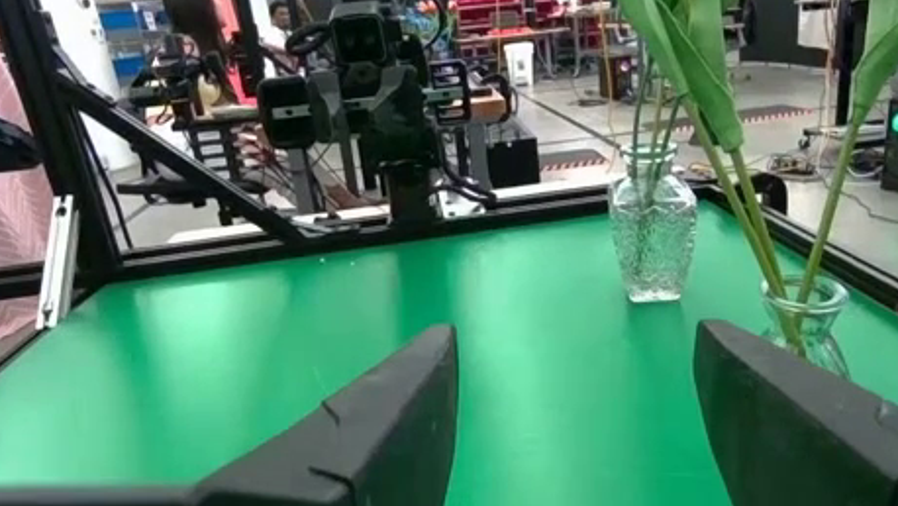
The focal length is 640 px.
Operator: Camera view: the leaf seen at [885, 55] left or right of the gripper?
1) right 2) left
Robot: 1)
Operator: i need the depth for the slim vase seen at [649, 197]
1) 53.3 centimeters 2) 87.8 centimeters
Robot: 1)
Operator: how far left or right do the fingers have to go to be in line with the slim vase seen at [649, 197]
1) 10.8 centimeters left 2) 10.8 centimeters right
Robot: 2)
